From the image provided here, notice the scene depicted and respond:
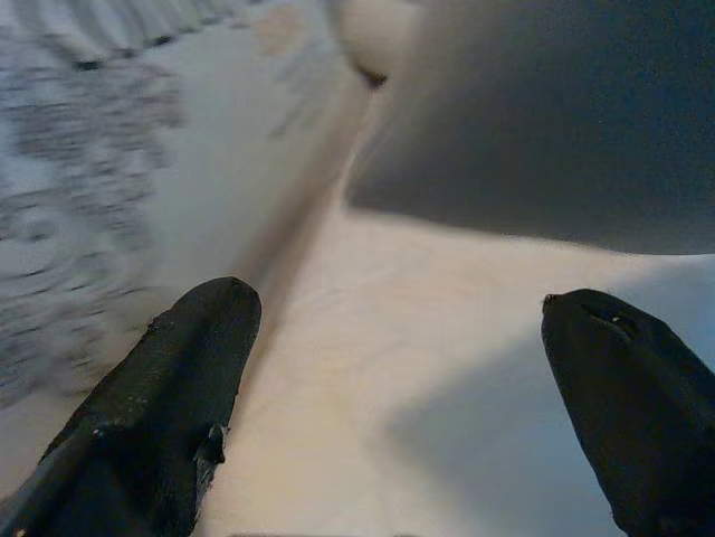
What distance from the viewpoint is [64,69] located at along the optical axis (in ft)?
1.026

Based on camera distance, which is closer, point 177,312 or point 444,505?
point 177,312

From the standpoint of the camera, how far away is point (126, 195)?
0.332 meters

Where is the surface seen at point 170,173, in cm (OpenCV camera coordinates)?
(-15.9, -7.5, 37.3)

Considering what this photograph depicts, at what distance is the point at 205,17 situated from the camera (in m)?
0.470

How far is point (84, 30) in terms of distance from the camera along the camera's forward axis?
0.337m

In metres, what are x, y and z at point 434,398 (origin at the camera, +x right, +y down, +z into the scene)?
(0.055, 0.104, 0.361)

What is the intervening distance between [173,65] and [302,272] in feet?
0.794

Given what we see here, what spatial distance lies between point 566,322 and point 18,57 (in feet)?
1.168

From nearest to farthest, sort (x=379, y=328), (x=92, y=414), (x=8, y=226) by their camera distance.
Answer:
(x=92, y=414), (x=8, y=226), (x=379, y=328)

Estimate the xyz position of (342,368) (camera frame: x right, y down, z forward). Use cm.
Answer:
(-1.9, 9.0, 40.2)

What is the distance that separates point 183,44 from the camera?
0.428 meters

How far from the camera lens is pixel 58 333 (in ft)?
0.899

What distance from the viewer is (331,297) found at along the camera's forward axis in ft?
1.581

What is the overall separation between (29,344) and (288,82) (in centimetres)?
44.9

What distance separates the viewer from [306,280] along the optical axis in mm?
513

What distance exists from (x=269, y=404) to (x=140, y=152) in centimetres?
22.7

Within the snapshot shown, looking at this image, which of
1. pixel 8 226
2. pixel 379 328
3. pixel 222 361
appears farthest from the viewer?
pixel 379 328

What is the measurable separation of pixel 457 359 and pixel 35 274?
30.6 centimetres

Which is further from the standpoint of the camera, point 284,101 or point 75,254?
point 284,101

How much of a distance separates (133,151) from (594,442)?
361 millimetres

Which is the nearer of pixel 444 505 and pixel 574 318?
pixel 574 318

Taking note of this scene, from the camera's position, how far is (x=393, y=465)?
1.064ft
